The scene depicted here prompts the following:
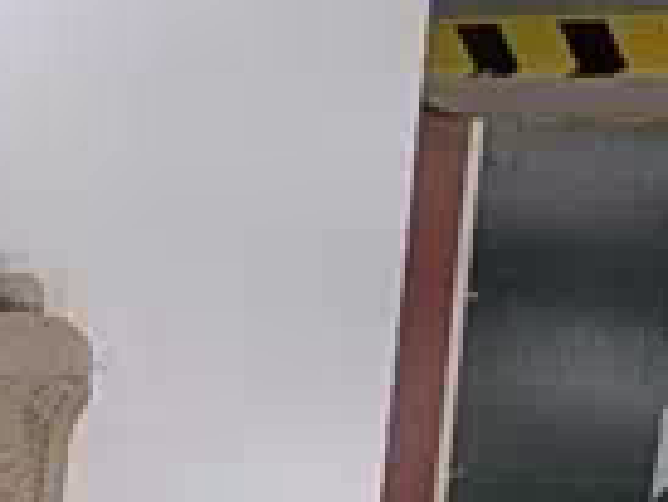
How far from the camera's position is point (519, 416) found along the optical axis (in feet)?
12.54

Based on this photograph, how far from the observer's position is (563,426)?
4.38m

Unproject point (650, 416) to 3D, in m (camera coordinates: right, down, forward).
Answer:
(1.720, 0.928, 6.052)

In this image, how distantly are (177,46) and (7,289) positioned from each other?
3.84 inches

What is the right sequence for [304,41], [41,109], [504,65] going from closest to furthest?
[41,109]
[304,41]
[504,65]

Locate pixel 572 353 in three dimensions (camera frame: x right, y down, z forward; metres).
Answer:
(0.947, 0.424, 4.427)

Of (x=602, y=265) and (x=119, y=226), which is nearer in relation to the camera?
(x=119, y=226)

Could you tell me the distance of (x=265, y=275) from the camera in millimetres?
354

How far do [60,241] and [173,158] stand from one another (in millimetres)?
52

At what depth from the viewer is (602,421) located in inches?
197.61

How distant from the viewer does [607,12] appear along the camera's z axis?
1.96 meters

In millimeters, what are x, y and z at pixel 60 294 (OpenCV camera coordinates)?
(-71, 11, 266)

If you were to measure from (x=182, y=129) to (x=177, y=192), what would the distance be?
0.060 feet

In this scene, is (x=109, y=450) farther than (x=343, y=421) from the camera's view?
No

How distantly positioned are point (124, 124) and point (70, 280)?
0.05m

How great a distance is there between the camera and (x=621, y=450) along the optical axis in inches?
214.39

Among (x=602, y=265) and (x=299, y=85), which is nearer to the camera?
(x=299, y=85)

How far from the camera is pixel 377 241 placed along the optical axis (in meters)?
0.43

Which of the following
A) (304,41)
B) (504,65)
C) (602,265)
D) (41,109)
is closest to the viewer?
(41,109)

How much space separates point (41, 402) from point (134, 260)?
0.206 feet

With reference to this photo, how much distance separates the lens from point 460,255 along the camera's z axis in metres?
3.09

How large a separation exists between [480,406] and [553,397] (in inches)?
33.01

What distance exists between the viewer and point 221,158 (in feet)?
1.07
